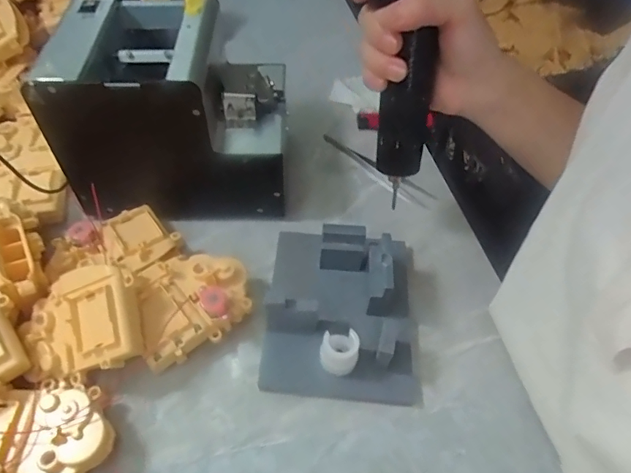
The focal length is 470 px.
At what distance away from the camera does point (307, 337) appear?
34.8 cm

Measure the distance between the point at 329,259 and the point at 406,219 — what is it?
0.304ft

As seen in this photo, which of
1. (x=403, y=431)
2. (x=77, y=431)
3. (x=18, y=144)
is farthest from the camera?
(x=18, y=144)

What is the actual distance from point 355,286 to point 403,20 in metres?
0.193

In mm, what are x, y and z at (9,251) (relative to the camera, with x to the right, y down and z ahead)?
(-222, 11, 325)

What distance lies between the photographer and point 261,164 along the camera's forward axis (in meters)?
0.378

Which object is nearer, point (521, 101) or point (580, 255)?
point (580, 255)

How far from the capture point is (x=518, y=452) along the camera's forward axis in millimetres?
317

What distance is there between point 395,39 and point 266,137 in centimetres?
12.9

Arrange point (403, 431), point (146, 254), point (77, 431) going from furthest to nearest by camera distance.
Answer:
1. point (146, 254)
2. point (403, 431)
3. point (77, 431)

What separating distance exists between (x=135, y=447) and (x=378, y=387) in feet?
0.557

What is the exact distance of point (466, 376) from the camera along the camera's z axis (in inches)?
13.75

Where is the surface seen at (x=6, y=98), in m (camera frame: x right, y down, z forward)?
(-0.323, -0.144, 0.470)

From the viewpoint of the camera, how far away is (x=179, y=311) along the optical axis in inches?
12.97

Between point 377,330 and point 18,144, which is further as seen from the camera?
point 18,144

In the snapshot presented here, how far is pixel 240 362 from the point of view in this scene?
34.9cm

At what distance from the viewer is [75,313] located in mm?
307

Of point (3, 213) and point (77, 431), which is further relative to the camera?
point (3, 213)

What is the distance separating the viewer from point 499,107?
341 millimetres

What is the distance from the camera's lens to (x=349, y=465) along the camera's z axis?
308mm

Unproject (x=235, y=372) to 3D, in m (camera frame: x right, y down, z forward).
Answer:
(-0.059, 0.101, 0.345)

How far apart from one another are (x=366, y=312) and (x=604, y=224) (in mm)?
164

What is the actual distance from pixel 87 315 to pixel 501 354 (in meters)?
0.297
